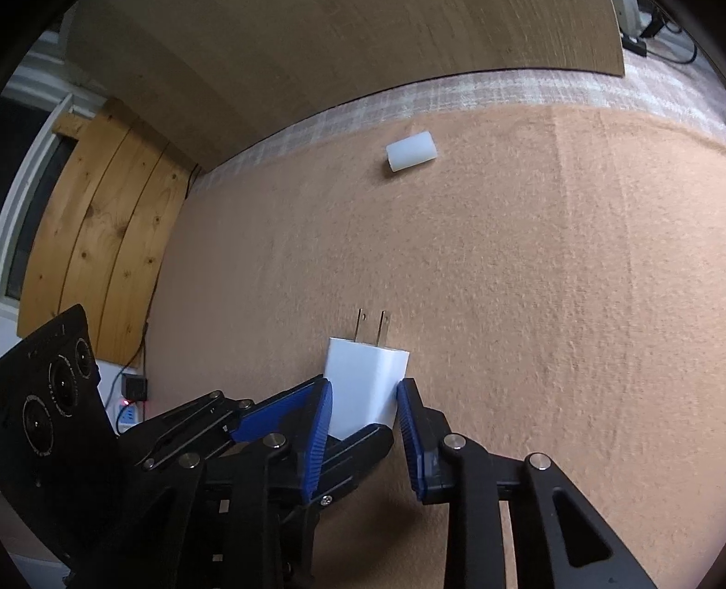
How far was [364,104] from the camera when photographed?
0.18 meters

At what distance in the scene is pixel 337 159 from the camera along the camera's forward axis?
0.559 feet

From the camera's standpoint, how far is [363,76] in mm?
168

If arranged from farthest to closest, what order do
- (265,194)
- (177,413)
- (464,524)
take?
(265,194) → (177,413) → (464,524)

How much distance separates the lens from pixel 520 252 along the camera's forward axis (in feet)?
0.31

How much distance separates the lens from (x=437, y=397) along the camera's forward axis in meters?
0.10

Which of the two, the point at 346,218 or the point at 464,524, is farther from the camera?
the point at 346,218

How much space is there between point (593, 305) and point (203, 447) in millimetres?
160

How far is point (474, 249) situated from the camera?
10.7cm

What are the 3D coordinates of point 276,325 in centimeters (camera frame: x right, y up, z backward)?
(-5.0, -1.7, -15.8)

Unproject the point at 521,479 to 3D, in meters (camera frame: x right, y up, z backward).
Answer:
(0.046, -0.052, -0.060)

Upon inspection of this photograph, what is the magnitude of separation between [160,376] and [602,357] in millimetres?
372

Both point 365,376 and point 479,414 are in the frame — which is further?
point 365,376

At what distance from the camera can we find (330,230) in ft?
0.50

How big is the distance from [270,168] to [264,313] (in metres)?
0.13

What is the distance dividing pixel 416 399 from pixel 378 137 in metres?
0.15

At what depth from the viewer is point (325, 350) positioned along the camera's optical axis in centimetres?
13.3

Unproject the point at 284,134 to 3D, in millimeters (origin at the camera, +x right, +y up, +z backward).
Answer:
(-73, 151, -231)

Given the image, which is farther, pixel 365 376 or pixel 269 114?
pixel 269 114

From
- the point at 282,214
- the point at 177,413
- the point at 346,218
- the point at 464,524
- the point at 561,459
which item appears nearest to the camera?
the point at 464,524

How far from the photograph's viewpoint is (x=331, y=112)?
20.0 centimetres

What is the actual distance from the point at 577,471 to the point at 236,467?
0.355 ft

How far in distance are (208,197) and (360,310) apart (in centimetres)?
28.2
